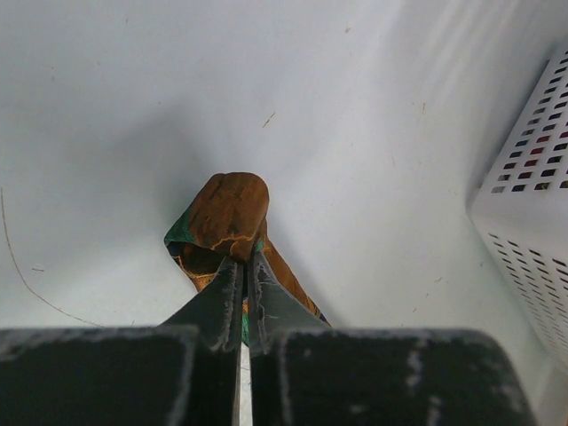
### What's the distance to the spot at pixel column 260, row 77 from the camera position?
Estimated at 16.9 cm.

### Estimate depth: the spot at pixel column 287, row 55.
Close to 17.5 cm.

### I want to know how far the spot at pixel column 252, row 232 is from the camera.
13.1 cm, roughly.

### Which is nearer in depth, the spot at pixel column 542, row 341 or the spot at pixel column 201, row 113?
The nearer one is the spot at pixel column 201, row 113.

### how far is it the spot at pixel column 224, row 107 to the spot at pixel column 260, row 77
About 2.3 cm.

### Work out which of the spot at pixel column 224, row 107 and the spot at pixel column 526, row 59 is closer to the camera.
The closer one is the spot at pixel column 224, row 107.

